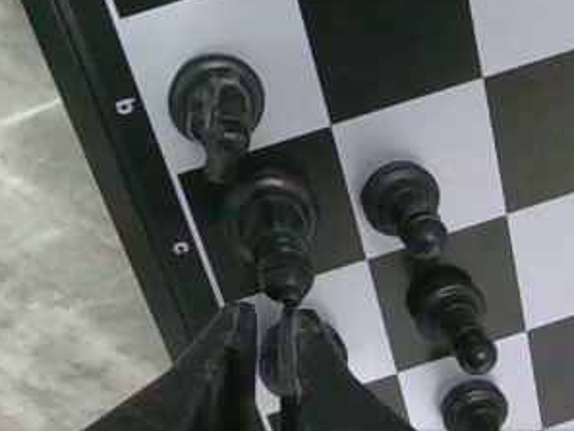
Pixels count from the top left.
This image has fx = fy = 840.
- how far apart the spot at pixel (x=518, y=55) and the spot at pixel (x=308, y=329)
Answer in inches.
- 2.9 inches
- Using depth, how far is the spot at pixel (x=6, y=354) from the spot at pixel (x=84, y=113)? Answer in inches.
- 2.7 inches
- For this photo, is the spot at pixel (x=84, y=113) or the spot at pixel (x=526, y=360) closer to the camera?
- the spot at pixel (x=84, y=113)
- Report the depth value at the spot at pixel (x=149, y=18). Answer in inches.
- 5.9 inches
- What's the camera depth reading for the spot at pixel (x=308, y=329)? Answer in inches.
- 5.2 inches
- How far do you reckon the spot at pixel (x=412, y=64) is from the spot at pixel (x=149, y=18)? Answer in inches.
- 2.0 inches
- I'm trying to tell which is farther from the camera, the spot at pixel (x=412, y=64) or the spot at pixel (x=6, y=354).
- the spot at pixel (x=6, y=354)
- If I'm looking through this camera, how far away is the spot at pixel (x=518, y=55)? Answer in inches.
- 6.5 inches
